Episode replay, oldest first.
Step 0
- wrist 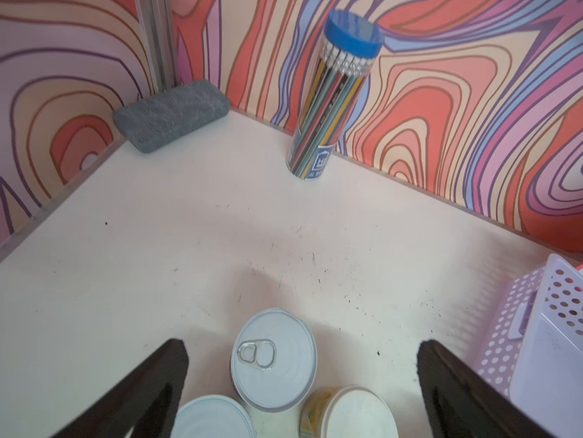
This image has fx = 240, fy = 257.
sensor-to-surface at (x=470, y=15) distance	11.8 in
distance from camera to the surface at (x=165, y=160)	14.3 in
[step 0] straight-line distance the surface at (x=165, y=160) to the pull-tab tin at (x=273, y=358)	11.6 in
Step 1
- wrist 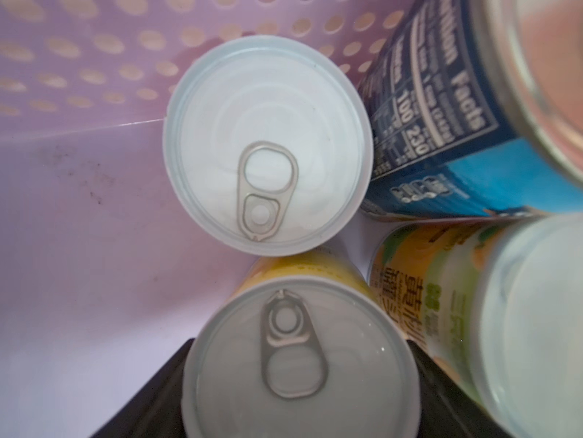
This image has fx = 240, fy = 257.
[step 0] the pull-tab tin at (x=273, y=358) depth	8.4 in
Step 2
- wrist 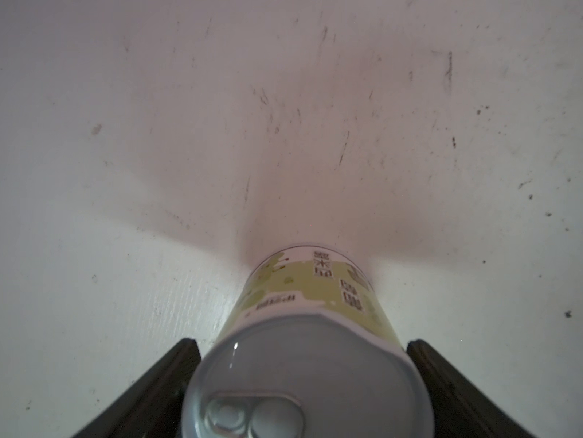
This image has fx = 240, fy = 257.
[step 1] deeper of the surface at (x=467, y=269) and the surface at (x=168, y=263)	the surface at (x=168, y=263)
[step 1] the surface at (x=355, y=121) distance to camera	3.7 in
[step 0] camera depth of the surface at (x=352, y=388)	8.0 in
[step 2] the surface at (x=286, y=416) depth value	3.0 in
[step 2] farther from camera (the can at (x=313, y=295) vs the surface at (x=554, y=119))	the surface at (x=554, y=119)
